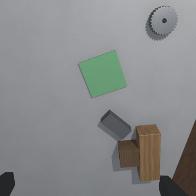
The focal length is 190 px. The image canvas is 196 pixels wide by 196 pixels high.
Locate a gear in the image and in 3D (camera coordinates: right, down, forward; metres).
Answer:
(167, 20), at (0.125, -0.139, 0.341)

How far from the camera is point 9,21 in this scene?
0.364 metres

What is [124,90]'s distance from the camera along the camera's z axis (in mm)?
410

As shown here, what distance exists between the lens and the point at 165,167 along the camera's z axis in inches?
18.98

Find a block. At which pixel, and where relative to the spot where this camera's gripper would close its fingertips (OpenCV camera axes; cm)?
(116, 124), offset (4.6, 0.7, 29.5)

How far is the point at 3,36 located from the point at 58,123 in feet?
0.681

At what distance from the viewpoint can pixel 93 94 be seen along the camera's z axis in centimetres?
40.9

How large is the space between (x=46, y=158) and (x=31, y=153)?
1.43 inches

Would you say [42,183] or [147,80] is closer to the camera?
[147,80]

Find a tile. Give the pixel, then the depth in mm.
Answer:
[103, 74], 393 mm

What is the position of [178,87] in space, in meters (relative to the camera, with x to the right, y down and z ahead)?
(0.172, -0.023, 0.406)

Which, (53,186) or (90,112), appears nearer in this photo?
(90,112)

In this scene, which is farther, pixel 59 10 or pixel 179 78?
pixel 179 78

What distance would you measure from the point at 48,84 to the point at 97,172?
25.5 cm

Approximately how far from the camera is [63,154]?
0.470 meters

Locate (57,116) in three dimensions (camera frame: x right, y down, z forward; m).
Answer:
(-0.091, 0.041, 0.433)

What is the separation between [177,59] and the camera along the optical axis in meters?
0.385

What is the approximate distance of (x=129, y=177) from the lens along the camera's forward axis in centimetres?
49.4

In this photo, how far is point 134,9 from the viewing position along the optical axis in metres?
0.353

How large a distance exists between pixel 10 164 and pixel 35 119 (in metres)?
0.144
